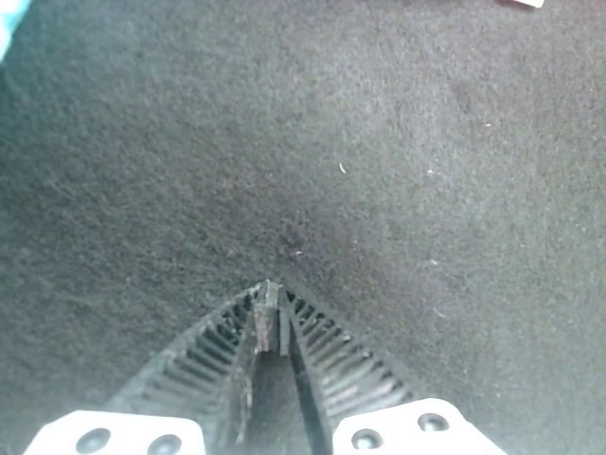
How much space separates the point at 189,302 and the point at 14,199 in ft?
0.187

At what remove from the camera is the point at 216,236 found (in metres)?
0.131

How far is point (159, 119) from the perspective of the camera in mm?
130

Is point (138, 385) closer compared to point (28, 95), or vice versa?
point (138, 385)

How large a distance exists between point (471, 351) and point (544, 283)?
3.5 centimetres

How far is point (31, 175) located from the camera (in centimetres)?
12.3

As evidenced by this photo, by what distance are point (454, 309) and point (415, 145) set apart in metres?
0.056

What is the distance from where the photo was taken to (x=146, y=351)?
4.84 inches

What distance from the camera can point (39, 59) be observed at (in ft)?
0.405

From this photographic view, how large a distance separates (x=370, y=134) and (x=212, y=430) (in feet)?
0.332

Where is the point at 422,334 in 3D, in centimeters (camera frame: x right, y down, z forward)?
(4.0, 3.6, 13.9)

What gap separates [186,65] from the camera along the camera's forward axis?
5.20 inches

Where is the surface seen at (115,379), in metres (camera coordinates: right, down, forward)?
(-0.051, 0.044, 0.121)

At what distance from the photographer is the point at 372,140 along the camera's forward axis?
0.471 feet

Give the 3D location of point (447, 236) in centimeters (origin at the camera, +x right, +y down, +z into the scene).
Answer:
(5.1, 0.5, 14.6)

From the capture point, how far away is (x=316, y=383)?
94 mm

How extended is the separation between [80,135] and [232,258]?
57mm

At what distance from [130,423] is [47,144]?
0.085 meters

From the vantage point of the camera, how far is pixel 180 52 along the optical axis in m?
0.132

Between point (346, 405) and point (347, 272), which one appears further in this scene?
point (347, 272)

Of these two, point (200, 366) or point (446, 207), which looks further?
point (446, 207)
